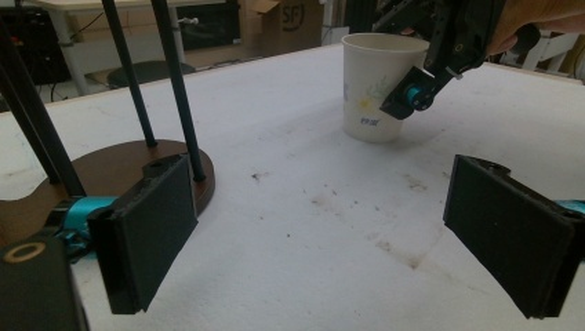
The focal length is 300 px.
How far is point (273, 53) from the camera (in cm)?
262.0
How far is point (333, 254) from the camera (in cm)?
16.2
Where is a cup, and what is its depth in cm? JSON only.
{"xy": [381, 55], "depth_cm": 22.4}
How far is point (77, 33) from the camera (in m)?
1.524
